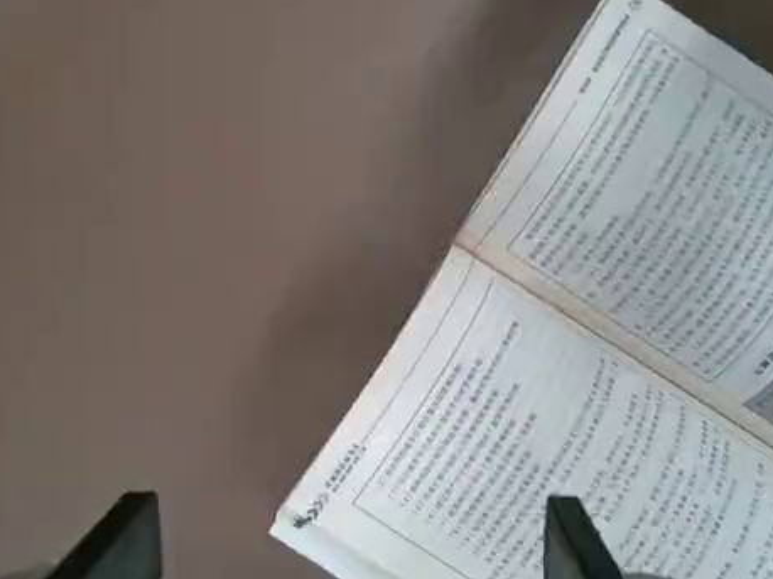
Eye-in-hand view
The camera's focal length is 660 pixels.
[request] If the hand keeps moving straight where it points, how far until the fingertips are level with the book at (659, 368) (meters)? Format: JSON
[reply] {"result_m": 0.163}
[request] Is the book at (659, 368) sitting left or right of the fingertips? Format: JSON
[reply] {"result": "right"}
